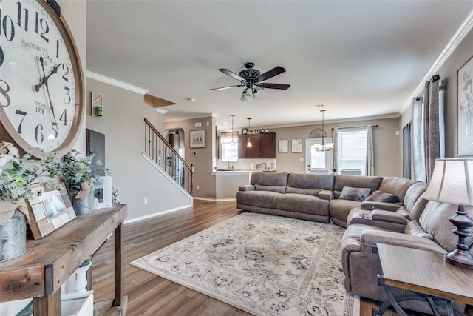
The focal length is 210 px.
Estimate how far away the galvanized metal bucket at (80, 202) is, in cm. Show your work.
Endpoints: (76, 188), (76, 216)
Real span ≈ 14.4 cm
Apparent span = 216 − 188 = 28 px
Distance from the camera = focal length × real span ÷ apparent span = 210 × 14.4 ÷ 28 = 108.0 cm
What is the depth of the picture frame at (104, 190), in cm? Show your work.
Endpoints: (102, 176), (104, 208)
Real span ≈ 19.8 cm
Apparent span = √((104 − 102)² + (208 − 176)²) = 32 px
Distance from the camera = focal length × real span ÷ apparent span = 210 × 19.8 ÷ 32 = 129.9 cm
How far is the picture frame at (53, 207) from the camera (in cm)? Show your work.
Endpoints: (31, 187), (47, 235)
Real span ≈ 20.2 cm
Apparent span = √((47 − 31)² + (235 − 187)²) = 51 px
Distance from the camera = focal length × real span ÷ apparent span = 210 × 20.2 ÷ 51 = 83.2 cm
